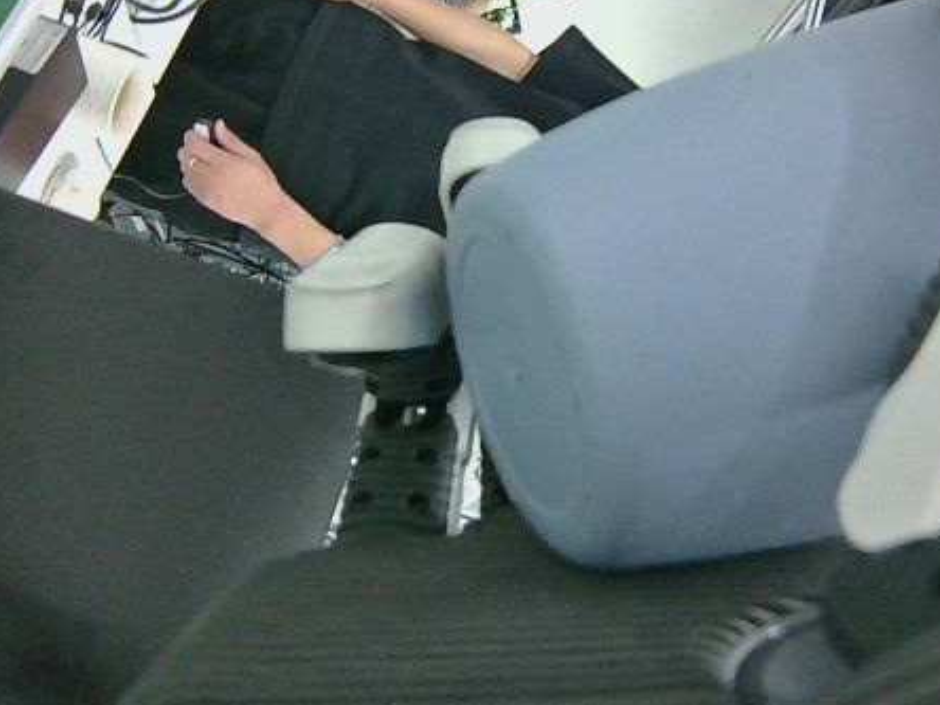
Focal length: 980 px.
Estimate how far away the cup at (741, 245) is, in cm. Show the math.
Real size ≈ 5.1 cm
Edge pixels: (683, 78), (836, 518)
Size in pixels = √((836 − 683)² + (518 − 78)²) = 466 px
Distance from the camera = focal length × real size ÷ size in pixels = 980 × 5.1 ÷ 466 = 10.7 cm
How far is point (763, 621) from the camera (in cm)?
8.4
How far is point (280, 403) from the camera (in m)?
0.557
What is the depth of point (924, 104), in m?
0.104
